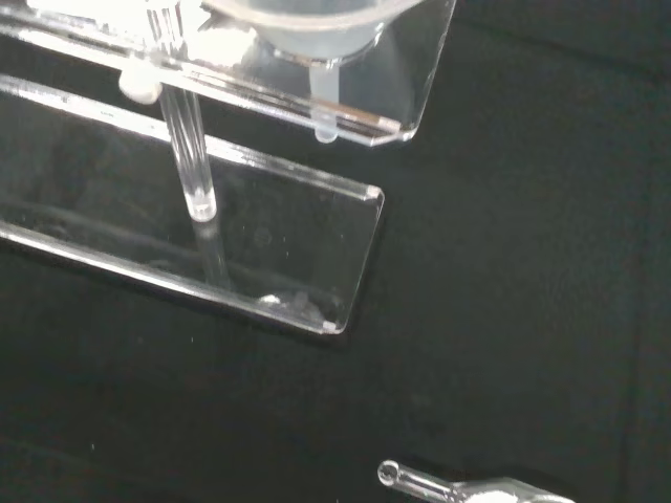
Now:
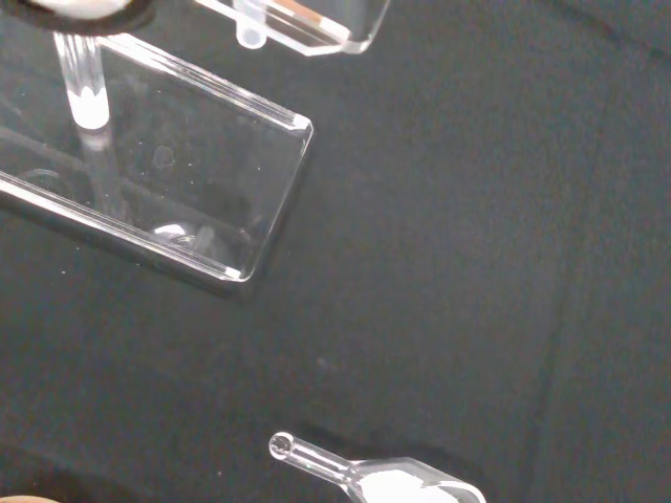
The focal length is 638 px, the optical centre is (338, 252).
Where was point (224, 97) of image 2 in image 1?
[307, 181]
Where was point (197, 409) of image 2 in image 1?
[312, 446]
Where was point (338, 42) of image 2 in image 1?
[393, 132]
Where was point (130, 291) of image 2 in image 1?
[247, 350]
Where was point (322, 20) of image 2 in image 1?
[379, 119]
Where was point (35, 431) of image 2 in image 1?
[182, 474]
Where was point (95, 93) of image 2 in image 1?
[206, 192]
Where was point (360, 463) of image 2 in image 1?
[461, 485]
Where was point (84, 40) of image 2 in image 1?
[196, 152]
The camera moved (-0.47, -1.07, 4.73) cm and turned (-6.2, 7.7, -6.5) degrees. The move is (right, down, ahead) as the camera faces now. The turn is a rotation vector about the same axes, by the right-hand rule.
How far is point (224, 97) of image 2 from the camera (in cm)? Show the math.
In image 1: (307, 181)
Lens distortion: small
Without the rotation = (307, 181) rotated by (6.2, -7.7, 6.5) degrees = (231, 100)
Shift in x = 231 - 224 = 7 px, too small to triangulate
Depth ≈ 33.3 cm
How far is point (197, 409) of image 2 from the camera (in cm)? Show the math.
In image 1: (312, 446)
Lens distortion: small
Without the rotation = (312, 446) rotated by (6.2, -7.7, 6.5) degrees = (209, 366)
Shift in y = 366 - 409 = -43 px
Pixels from centre = 366 - 252 = 114 px
Depth = (focal length × move down - pixels from centre × move ahead) / shift = (638 × (-1.07) - 114 × 4.73) / (-43) = (-682.66 - 539.22) / (-43) = -1221.88 / (-43) = 28.4 cm
